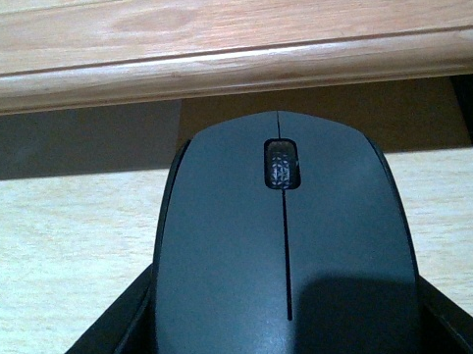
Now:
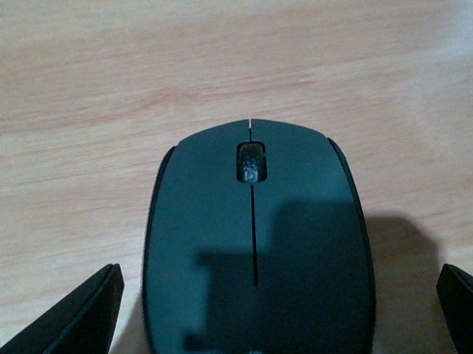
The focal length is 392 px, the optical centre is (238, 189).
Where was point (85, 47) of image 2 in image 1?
out of view
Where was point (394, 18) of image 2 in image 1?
out of view
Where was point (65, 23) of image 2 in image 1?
out of view
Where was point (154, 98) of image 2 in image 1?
out of view
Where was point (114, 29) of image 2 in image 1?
out of view
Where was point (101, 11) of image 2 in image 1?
out of view
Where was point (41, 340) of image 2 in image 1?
on the gripper
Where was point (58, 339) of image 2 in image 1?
on the gripper
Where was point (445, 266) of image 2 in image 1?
on the gripper
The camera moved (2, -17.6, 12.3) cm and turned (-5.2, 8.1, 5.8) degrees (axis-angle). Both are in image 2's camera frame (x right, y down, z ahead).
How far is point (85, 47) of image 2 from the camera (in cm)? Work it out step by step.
Same point in image 1: out of view, so can't triangulate
Depth by eye ≈ 15.4 cm
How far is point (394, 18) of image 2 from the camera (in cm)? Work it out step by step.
Same point in image 1: out of view, so can't triangulate
Depth by eye ≈ 14.9 cm
